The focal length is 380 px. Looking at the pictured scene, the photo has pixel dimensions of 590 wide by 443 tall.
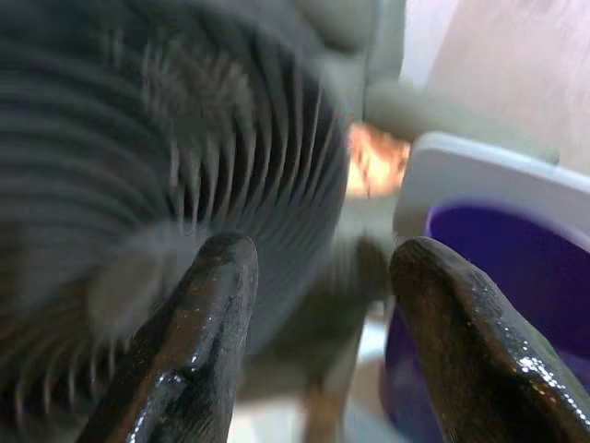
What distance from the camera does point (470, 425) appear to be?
2.53 inches

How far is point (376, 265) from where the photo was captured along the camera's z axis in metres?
0.751

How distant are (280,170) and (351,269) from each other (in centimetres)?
58.1

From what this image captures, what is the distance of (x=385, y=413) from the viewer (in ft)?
1.986

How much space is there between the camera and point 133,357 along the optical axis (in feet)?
0.192

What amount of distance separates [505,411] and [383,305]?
2.608ft

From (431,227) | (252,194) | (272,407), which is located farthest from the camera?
(272,407)

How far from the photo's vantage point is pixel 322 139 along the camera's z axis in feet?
0.632

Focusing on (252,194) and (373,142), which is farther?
(373,142)

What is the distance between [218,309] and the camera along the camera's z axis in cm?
6.5

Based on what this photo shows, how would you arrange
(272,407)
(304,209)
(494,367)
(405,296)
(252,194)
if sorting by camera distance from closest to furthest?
(494,367)
(405,296)
(252,194)
(304,209)
(272,407)

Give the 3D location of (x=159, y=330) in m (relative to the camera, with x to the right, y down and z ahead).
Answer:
(-0.023, 0.019, 0.062)

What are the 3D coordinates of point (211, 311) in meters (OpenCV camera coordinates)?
(-0.015, 0.016, 0.064)

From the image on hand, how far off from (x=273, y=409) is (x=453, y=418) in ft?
2.823

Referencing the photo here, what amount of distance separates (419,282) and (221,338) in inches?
1.89

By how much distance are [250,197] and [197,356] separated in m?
0.128

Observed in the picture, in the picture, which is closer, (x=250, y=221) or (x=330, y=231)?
(x=250, y=221)

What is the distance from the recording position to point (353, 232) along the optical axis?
0.725 meters

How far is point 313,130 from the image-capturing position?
184mm

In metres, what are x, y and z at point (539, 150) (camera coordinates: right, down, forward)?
(0.564, -0.158, 0.862)

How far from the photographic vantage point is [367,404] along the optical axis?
0.609 m

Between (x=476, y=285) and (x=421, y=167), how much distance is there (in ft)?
1.957

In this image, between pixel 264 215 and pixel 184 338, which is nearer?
pixel 184 338
